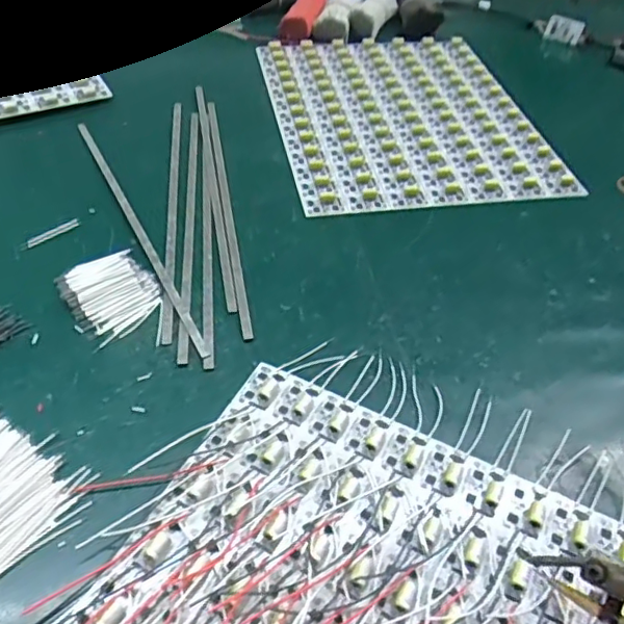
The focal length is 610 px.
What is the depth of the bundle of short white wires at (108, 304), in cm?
40.8
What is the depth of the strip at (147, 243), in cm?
46.4
